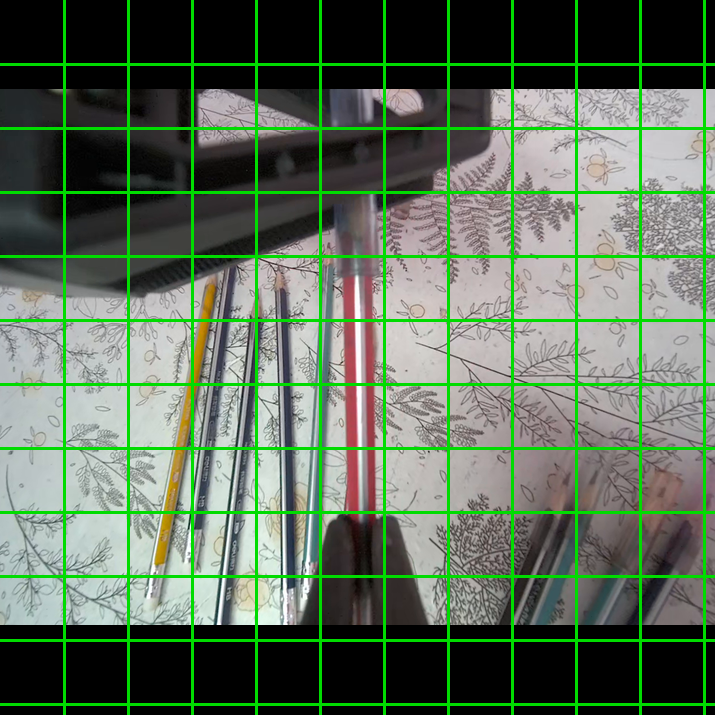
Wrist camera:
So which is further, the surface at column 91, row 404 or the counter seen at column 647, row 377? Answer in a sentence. In terms of distance to the camera, between the surface at column 91, row 404 and the counter seen at column 647, row 377 the larger belongs to the surface at column 91, row 404.
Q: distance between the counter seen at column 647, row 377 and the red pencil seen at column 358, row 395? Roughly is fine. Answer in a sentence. Between the counter seen at column 647, row 377 and the red pencil seen at column 358, row 395, the distance is 18 cm.
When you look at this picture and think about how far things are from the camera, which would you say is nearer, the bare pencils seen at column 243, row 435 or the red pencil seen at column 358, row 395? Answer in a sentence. The nearer to the camera, of the bare pencils seen at column 243, row 435 and the red pencil seen at column 358, row 395, is the red pencil.
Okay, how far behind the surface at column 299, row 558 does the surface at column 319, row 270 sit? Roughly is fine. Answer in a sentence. Along the depth axis, the surface at column 319, row 270 lies beyond the surface at column 299, row 558 by 4 cm.
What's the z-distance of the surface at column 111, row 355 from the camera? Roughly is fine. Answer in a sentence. From the viewpoint of this photo, the surface at column 111, row 355 is 25 cm away.
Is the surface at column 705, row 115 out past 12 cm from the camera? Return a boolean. True
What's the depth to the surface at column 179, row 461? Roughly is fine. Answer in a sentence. Relative to the camera, the surface at column 179, row 461 sits at a depth of 22 cm.
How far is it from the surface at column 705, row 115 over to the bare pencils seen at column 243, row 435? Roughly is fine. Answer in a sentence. The actual distance between the surface at column 705, row 115 and the bare pencils seen at column 243, row 435 is close to 34 cm.
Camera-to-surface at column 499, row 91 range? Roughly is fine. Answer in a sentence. From the viewpoint of this photo, the surface at column 499, row 91 is 26 cm away.
